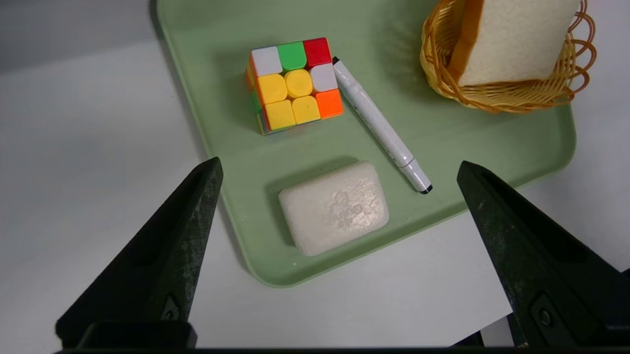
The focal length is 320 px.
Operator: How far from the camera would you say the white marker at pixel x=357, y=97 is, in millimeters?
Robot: Looking through the camera, the white marker at pixel x=357, y=97 is about 277 millimeters away.
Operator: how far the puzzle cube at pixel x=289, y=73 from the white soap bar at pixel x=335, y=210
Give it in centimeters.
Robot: Measured in 3D, the distance from the puzzle cube at pixel x=289, y=73 to the white soap bar at pixel x=335, y=210 is 11.4 centimeters.
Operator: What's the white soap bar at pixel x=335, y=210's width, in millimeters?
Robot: The white soap bar at pixel x=335, y=210 is approximately 60 millimeters in width.
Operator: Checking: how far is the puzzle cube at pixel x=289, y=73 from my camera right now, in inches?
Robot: The puzzle cube at pixel x=289, y=73 is at a depth of 8.6 inches.
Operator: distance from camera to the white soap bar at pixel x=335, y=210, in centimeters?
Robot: In camera coordinates, the white soap bar at pixel x=335, y=210 has a depth of 26.3 centimeters.
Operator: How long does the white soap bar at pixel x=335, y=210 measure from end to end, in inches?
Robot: The actual length of the white soap bar at pixel x=335, y=210 is close to 3.4 inches.
